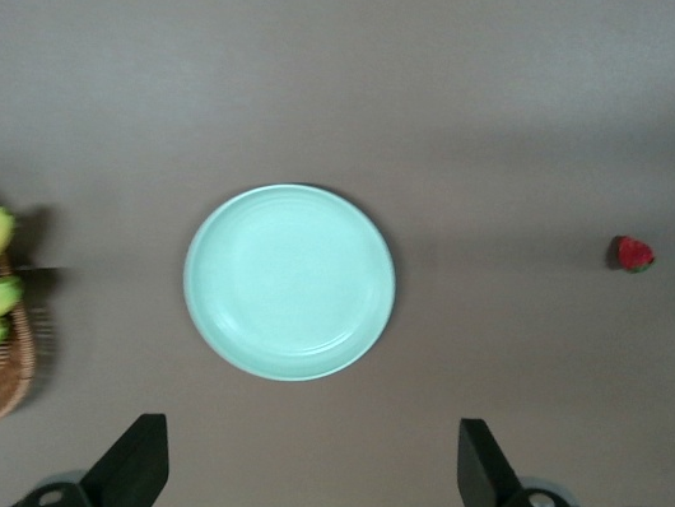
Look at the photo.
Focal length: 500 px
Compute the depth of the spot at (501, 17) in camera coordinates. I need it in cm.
Looks like 43.0 cm.
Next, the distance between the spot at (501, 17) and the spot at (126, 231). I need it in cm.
Approximately 40.0 cm.
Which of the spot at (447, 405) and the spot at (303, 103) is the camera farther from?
The farther one is the spot at (447, 405).
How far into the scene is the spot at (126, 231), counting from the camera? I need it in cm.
The depth is 48.6 cm.
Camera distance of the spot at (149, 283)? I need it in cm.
Depth: 50.0 cm.
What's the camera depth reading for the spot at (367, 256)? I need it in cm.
Roughly 48.1 cm from the viewpoint.
